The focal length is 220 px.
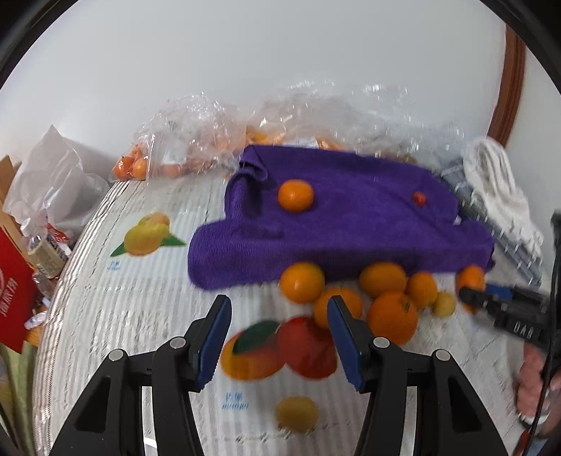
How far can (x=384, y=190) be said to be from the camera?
0.309 metres

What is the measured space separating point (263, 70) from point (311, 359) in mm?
422

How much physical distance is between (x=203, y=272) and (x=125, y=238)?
120 mm

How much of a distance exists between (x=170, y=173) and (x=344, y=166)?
0.262 m

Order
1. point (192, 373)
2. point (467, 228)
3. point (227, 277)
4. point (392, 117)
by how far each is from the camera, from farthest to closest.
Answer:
point (392, 117) → point (467, 228) → point (227, 277) → point (192, 373)

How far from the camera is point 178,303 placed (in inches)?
6.17

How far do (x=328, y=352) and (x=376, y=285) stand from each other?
6.6cm

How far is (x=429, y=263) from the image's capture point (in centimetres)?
18.7

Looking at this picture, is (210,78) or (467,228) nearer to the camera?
(467,228)

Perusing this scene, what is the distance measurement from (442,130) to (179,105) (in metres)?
0.505

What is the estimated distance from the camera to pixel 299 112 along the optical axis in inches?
13.33

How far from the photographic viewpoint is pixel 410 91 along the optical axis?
353mm

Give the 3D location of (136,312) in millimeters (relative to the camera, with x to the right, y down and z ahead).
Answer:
(-119, 67, 143)

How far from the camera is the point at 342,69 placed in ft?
1.072

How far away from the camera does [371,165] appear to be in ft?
1.081

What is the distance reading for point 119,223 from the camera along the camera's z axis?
21.8 cm

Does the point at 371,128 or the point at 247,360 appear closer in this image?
the point at 247,360

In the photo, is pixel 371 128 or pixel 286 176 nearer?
pixel 286 176

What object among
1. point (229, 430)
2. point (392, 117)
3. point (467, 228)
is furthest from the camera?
point (392, 117)

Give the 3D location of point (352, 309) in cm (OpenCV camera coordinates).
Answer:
(5.1, 5.6, 14.2)

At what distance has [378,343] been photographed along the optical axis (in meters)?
0.070

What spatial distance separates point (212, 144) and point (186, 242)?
0.154 meters

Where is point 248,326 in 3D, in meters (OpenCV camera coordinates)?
(-0.024, 0.072, 0.150)
